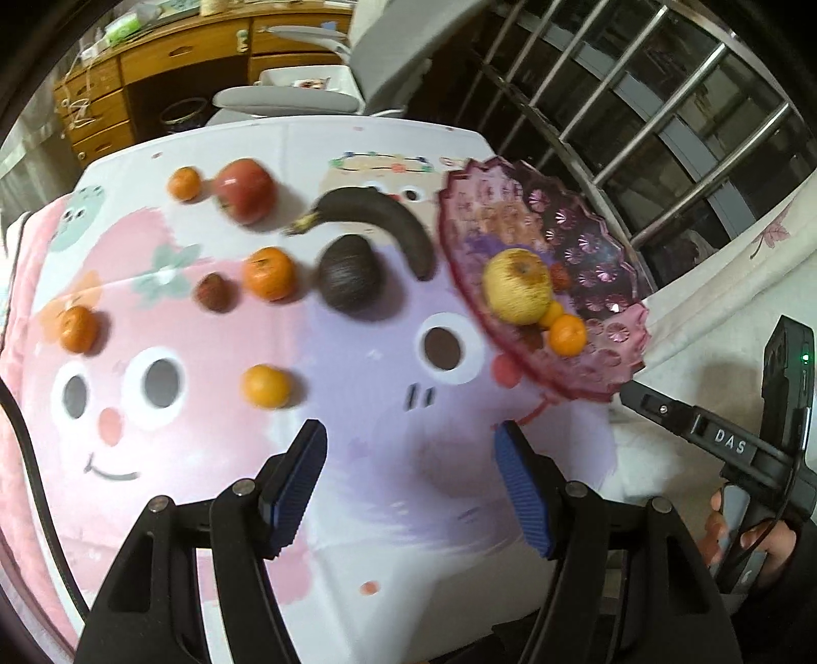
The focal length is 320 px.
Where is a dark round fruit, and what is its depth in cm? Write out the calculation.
Position in the image: (350, 279)
Edges: (320, 293), (377, 257)
Apparent size = sqrt((377 - 320)^2 + (293 - 257)^2) = 67 px
Physical size: about 5.1 cm
Depth = focal length * physical size / apparent size = 320 * 5.1 / 67 = 24.4 cm
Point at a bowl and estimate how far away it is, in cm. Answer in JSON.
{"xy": [603, 245], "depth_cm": 32.9}
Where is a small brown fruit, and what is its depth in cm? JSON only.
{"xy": [216, 292], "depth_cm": 21.6}
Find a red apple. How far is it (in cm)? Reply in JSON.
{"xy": [245, 190], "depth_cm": 22.1}
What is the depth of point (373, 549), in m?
0.20
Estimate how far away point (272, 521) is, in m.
0.07
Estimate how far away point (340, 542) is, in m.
0.20
